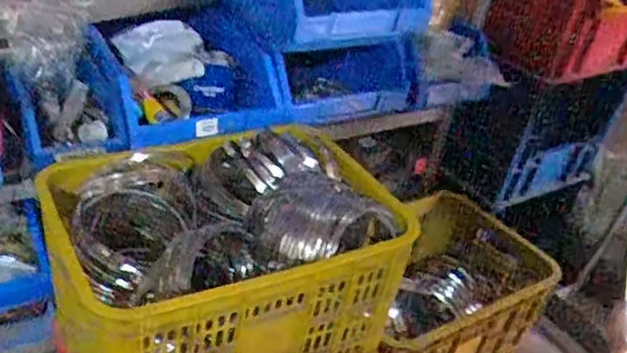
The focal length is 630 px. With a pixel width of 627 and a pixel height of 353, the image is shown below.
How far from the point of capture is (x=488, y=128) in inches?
63.32

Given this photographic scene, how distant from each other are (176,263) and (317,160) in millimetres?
306

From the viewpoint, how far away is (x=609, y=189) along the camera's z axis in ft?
6.141

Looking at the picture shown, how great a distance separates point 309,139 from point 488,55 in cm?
40.3

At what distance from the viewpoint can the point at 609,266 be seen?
1671mm

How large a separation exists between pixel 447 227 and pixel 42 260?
0.973 meters

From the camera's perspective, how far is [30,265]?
3.534 feet

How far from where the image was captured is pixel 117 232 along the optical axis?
938 mm

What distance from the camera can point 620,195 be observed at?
6.204 ft

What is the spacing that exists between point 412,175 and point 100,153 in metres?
0.962

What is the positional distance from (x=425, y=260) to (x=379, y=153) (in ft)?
0.979

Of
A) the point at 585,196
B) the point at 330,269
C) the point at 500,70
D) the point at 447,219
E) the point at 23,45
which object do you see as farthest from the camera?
the point at 585,196

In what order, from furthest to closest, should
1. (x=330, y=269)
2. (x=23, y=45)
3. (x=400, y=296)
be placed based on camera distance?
(x=400, y=296), (x=23, y=45), (x=330, y=269)

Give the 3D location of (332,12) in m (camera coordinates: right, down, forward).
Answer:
(0.030, -0.280, 1.103)

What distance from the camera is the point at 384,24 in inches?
42.79

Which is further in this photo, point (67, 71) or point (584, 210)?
point (584, 210)

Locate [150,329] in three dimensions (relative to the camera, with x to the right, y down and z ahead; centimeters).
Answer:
(-20.8, 19.5, 77.6)

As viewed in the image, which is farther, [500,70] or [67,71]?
[500,70]

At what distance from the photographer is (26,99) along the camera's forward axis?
3.548 ft

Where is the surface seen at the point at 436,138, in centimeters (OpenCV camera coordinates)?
(30.5, -9.5, 163.5)

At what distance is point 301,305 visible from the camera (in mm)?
917

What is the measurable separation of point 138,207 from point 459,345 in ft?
2.630

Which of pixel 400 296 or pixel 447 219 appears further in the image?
pixel 447 219
